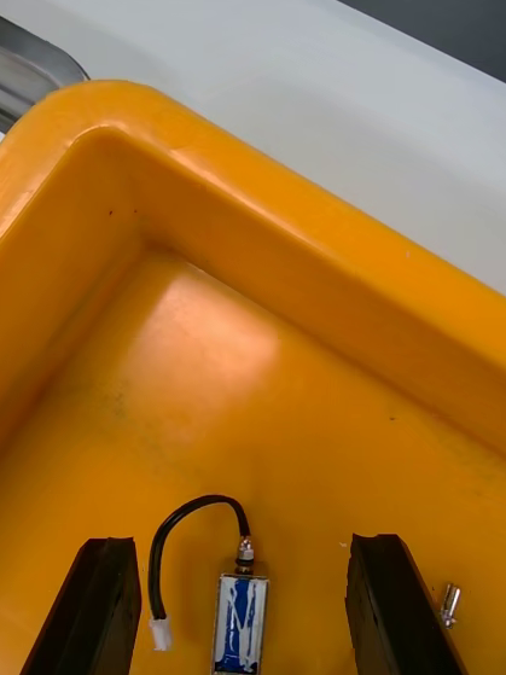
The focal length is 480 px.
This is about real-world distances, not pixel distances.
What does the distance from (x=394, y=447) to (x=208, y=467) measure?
6.6cm

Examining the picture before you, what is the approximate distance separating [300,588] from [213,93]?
193 mm

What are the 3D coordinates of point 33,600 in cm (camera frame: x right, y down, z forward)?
(-7.4, 8.9, 16.0)

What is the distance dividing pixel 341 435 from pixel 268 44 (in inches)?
6.54

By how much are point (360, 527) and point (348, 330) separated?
7.0 cm

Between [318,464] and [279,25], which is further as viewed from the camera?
[279,25]

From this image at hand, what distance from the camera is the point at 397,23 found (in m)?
0.239

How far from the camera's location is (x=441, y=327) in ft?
0.365

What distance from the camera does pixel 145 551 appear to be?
163mm

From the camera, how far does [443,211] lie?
187mm

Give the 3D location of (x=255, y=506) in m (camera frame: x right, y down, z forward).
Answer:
(0.001, 0.059, 0.165)

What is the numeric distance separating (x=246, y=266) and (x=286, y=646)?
0.126 m

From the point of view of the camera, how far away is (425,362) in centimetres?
13.4

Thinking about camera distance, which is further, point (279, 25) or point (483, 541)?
point (279, 25)

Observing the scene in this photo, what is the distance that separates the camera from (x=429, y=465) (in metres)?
0.168

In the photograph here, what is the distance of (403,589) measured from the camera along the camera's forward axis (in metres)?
0.086

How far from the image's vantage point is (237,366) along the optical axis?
0.571 feet

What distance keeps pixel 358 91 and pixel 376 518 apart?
16.9cm

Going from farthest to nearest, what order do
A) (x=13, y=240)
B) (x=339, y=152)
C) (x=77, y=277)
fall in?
(x=339, y=152) > (x=77, y=277) > (x=13, y=240)

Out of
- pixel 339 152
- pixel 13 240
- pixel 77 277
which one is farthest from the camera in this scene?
pixel 339 152

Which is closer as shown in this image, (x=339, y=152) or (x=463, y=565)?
(x=463, y=565)

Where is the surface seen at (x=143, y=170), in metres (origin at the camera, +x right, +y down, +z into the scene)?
(-0.029, -0.045, 0.126)

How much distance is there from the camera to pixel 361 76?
198 millimetres
